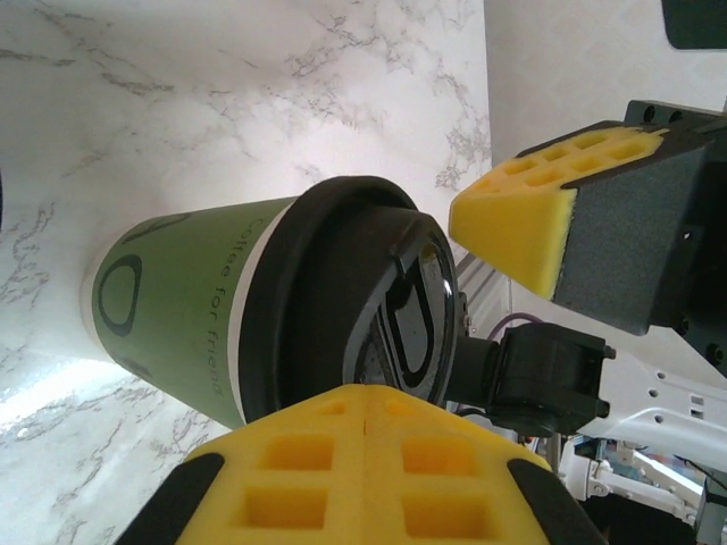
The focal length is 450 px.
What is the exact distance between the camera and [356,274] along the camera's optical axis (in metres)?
0.10

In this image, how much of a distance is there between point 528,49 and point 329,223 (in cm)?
57.2

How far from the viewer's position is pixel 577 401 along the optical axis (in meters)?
0.33

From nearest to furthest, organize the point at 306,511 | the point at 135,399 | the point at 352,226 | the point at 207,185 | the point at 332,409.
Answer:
the point at 306,511
the point at 332,409
the point at 352,226
the point at 135,399
the point at 207,185

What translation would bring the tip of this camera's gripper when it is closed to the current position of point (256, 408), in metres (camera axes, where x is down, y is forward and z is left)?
(0.001, 0.003, 0.024)

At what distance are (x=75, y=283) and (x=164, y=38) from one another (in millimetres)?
107

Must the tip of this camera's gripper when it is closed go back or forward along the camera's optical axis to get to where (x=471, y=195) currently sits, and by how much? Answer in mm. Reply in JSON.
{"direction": "forward", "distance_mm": 47}

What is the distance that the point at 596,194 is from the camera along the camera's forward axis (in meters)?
0.12

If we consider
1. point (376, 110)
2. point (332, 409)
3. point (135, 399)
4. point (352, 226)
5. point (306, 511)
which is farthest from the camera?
point (376, 110)

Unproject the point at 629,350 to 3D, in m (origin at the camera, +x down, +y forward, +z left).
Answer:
(0.117, 0.647, -0.393)

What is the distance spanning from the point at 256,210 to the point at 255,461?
7.7 centimetres

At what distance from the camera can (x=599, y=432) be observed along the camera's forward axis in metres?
0.33

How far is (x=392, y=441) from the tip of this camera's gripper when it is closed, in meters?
0.03

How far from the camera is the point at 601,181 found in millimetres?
118

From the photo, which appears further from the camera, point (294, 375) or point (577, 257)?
point (577, 257)

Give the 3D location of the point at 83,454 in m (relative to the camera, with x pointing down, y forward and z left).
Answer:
(0.071, 0.169, 0.107)

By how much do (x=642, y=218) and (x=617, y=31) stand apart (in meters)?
0.52

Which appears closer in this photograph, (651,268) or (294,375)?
(294,375)

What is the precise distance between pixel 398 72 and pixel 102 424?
1.019ft

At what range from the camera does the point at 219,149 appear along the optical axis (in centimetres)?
21.2

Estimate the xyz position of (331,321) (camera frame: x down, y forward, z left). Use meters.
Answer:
(0.011, 0.095, 0.007)

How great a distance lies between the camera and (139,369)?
0.15 meters

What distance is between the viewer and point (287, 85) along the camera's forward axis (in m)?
0.25

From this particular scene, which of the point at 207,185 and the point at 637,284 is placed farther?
the point at 207,185

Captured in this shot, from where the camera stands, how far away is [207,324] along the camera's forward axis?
10.9 centimetres

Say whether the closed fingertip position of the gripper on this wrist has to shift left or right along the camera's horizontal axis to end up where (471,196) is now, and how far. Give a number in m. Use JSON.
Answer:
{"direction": "right", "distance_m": 0.034}
